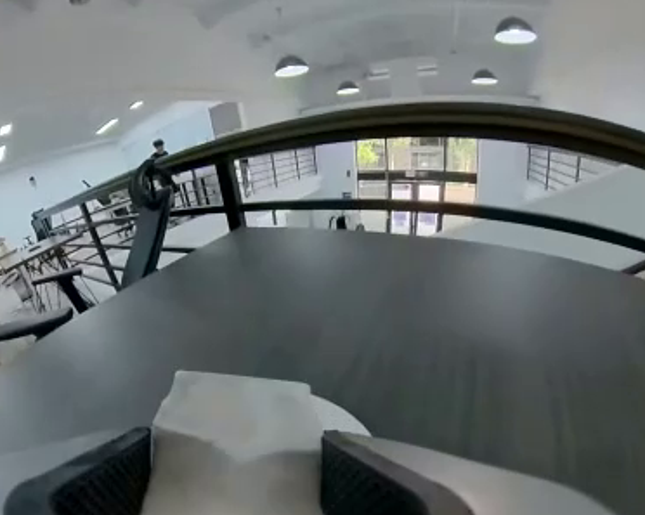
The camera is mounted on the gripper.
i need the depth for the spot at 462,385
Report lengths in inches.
About 9.1 inches.
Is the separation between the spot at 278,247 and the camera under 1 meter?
Yes
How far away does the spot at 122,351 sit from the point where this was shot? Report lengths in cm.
The camera is 25.0 centimeters from the spot at 122,351.
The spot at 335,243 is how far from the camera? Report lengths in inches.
Maybe 23.4 inches.
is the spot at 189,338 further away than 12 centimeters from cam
Yes
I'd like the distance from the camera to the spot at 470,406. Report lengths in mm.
I'd estimate 207 millimeters.
